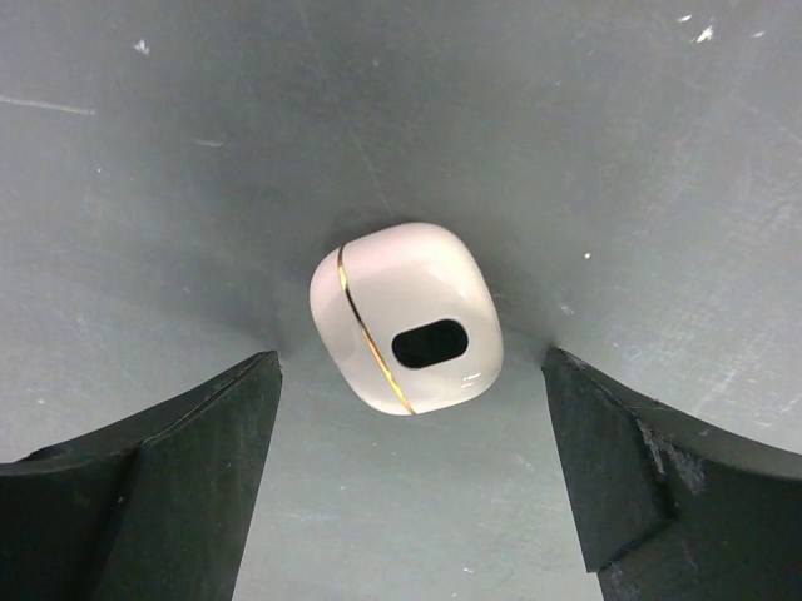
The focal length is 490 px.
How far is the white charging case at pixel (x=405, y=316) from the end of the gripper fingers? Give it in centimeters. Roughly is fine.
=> 4 cm
